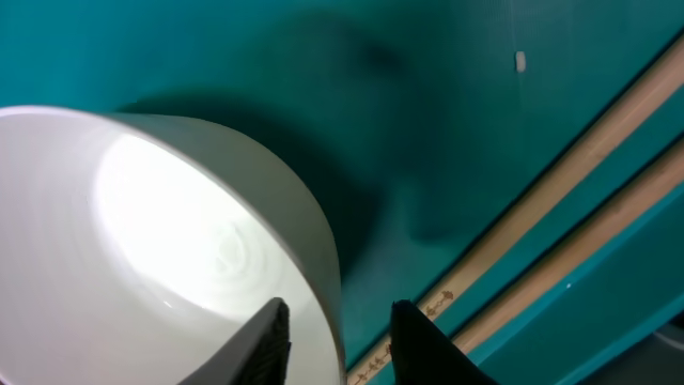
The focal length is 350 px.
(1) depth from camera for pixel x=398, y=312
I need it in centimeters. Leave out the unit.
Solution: 8.7
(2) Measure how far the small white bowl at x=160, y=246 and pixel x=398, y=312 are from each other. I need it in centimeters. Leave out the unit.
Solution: 9.3
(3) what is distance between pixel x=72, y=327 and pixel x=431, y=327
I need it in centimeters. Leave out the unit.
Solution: 12.4
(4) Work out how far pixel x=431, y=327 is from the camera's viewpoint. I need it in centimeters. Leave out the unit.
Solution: 7.4
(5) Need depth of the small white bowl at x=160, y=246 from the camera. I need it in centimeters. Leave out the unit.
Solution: 13.0
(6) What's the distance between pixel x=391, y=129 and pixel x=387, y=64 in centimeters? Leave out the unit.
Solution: 1.9
